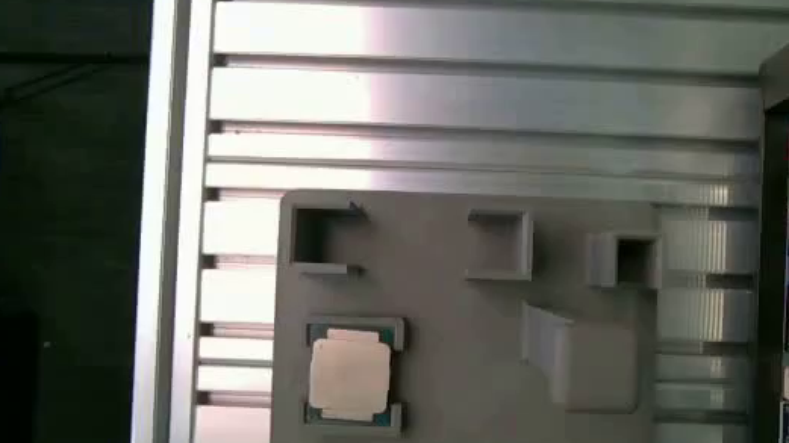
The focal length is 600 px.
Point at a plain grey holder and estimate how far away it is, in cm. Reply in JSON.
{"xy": [586, 359], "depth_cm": 20.3}
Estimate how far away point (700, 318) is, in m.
0.35
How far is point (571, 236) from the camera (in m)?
0.34
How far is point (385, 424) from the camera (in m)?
0.33
